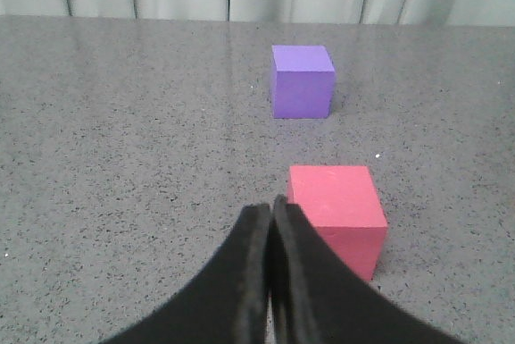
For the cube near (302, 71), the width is 2.6 inches.
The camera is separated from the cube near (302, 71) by 17.6 inches.
